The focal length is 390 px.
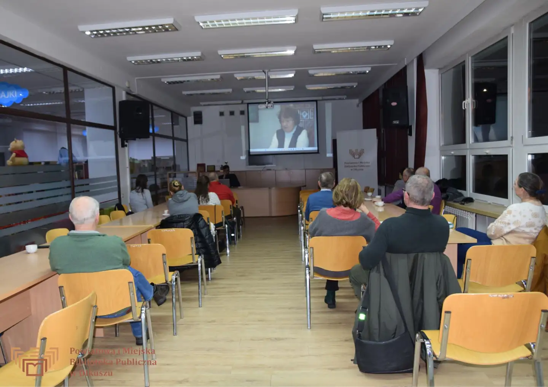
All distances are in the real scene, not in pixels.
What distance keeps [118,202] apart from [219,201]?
288 centimetres

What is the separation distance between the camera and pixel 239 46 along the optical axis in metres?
6.48

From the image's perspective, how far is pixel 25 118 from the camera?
205 inches

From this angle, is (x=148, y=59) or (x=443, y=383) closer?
(x=443, y=383)

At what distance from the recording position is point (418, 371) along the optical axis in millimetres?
2178

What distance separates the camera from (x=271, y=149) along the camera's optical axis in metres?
12.0

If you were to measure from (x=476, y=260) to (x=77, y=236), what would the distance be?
8.62 feet

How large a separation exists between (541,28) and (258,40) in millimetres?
3719

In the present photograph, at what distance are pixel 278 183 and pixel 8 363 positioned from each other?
1035 cm

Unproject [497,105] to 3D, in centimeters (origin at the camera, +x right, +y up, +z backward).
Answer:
(289, 114, -507)

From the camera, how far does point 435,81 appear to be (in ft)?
22.6

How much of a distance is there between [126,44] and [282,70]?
3.29 m

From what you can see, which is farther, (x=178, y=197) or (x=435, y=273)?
(x=178, y=197)

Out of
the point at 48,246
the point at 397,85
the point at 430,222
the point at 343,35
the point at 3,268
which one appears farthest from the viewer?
the point at 397,85

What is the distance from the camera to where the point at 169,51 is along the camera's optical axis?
6.63 m

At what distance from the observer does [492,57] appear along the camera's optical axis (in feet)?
17.1

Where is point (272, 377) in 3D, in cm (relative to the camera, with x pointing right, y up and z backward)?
(-1, -120, -257)

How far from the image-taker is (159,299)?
158 inches

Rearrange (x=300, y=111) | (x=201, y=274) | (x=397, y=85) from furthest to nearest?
(x=300, y=111) > (x=397, y=85) > (x=201, y=274)

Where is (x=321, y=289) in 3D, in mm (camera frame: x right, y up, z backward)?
(515, -1047, -4273)

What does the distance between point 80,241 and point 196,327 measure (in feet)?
4.61

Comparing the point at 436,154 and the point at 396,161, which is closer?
the point at 436,154

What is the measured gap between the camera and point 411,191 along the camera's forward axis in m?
2.29
